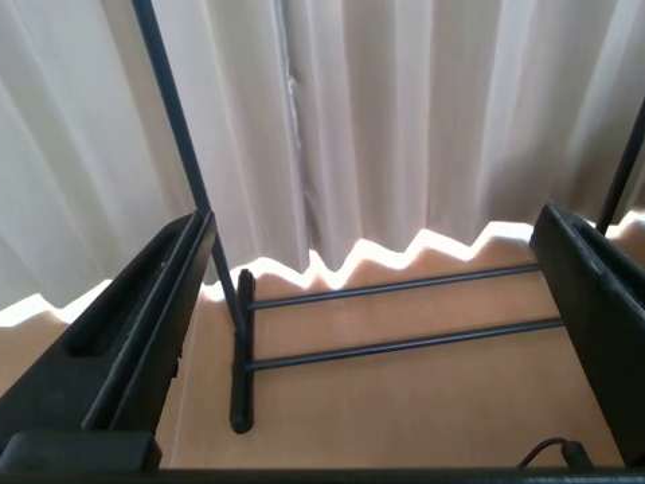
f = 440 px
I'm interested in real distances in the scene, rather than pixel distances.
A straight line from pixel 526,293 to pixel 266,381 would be 60.9 centimetres long.
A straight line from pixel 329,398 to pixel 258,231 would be 41.7 centimetres long.
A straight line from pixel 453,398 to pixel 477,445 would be 9.3 centimetres long.
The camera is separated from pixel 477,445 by 75.3 centimetres.
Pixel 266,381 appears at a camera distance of 89.3 centimetres.
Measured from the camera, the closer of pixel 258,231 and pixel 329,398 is pixel 329,398.
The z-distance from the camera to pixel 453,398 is 82.0 centimetres.
